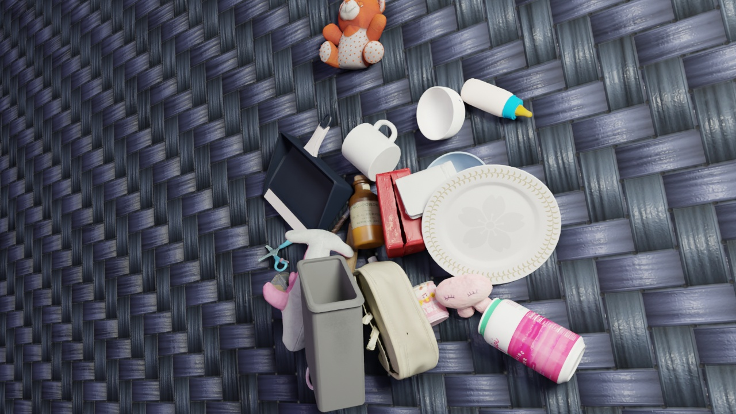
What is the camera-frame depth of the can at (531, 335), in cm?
92.0
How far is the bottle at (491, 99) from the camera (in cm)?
101.1
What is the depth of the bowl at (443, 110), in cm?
105.9
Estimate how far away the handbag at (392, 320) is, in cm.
102.9
